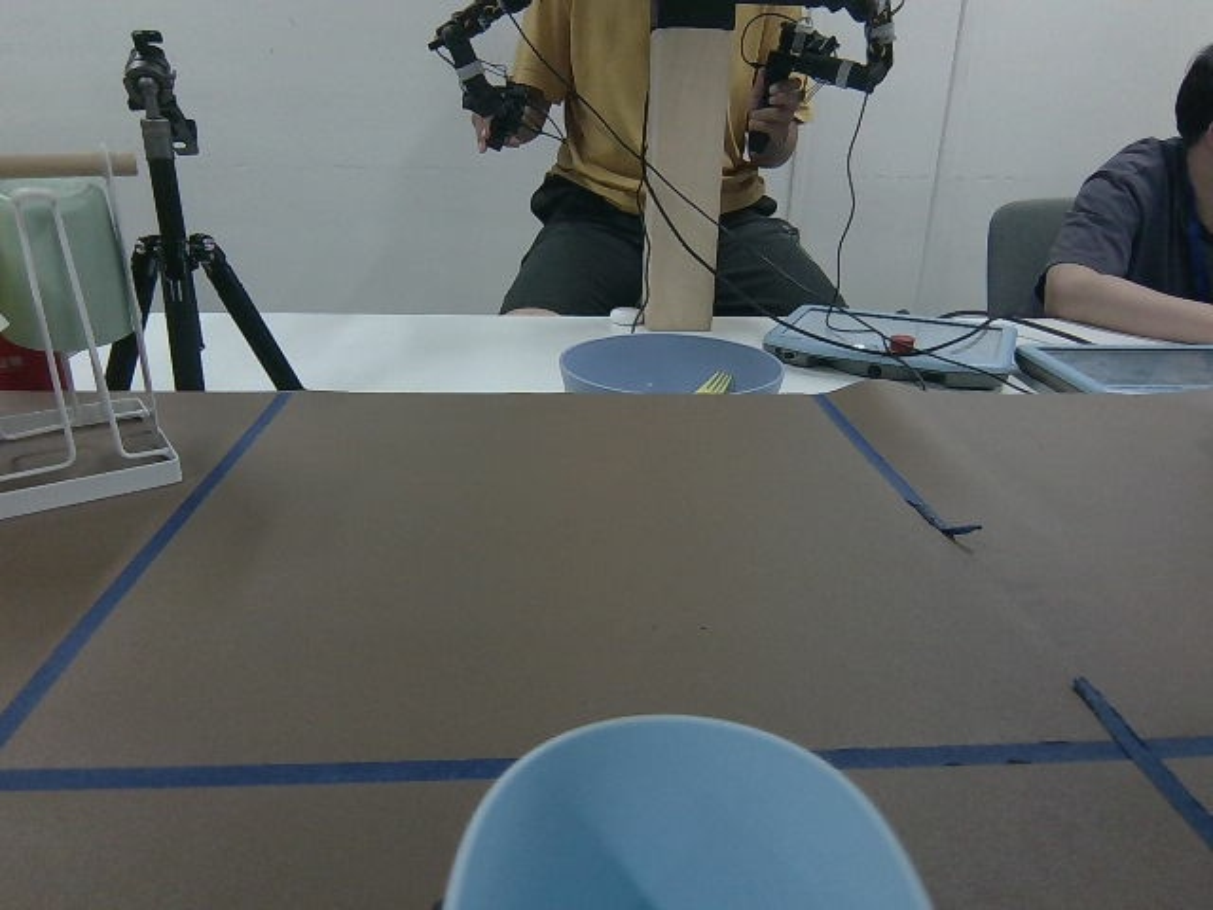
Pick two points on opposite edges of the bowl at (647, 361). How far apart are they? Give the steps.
True size ≈ 19.7 cm
Edges: (560, 363), (779, 363)
Apparent size = 779 - 560 = 219 px
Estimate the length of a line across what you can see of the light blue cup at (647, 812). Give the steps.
True size ≈ 7.8 cm
Edges: (476, 812), (876, 812)
Apparent size = 876 - 476 = 400 px
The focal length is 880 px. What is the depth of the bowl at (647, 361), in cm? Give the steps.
Depth = focal length × true size / apparent size = 880 × 19.7 / 219 = 79.2 cm
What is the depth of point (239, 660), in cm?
35.1
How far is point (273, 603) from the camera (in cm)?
39.0
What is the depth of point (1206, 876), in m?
0.263
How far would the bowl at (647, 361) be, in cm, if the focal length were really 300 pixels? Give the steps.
Depth = focal length × true size / apparent size = 300 × 19.7 / 219 = 27.0 cm
